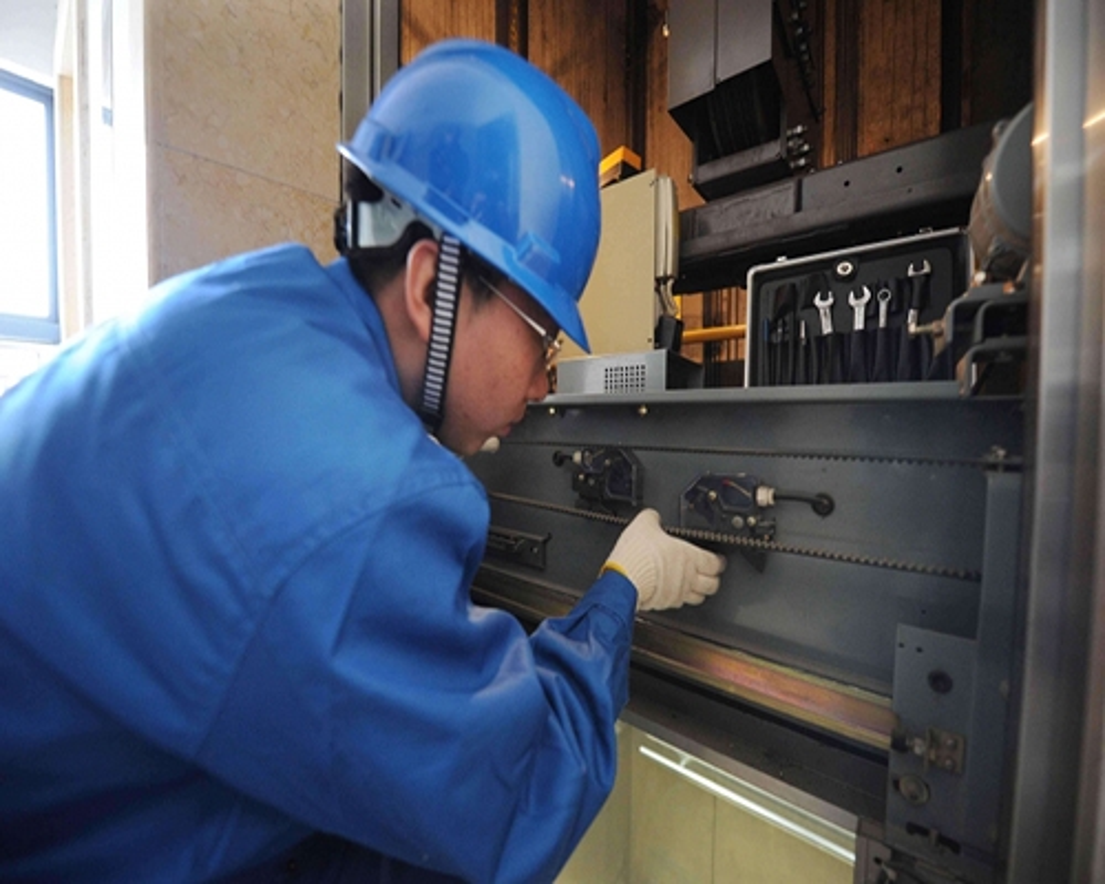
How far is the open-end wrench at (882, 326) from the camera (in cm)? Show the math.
Edge pixels: (882, 285), (882, 381)
True span across the line of sight ≈ 19.5 cm
Span in pixels = 381 - 285 = 96 px
Focal length ≈ 500 px
Depth = focal length * true span / span in pixels = 500 * 19.5 / 96 = 101.6 cm
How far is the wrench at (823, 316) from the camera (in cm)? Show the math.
Edge pixels: (828, 292), (828, 335)
True span across the line of sight ≈ 9.3 cm
Span in pixels = 335 - 292 = 43 px
Depth = focal length * true span / span in pixels = 500 * 9.3 / 43 = 108.1 cm
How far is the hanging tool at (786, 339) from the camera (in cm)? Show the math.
Edge pixels: (786, 283), (786, 384)
True span across the line of sight ≈ 22.7 cm
Span in pixels = 384 - 283 = 101 px
Depth = focal length * true span / span in pixels = 500 * 22.7 / 101 = 112.4 cm
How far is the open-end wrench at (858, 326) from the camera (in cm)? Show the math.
Edge pixels: (859, 287), (859, 381)
True span across the line of sight ≈ 19.7 cm
Span in pixels = 381 - 287 = 94 px
Depth = focal length * true span / span in pixels = 500 * 19.7 / 94 = 104.8 cm
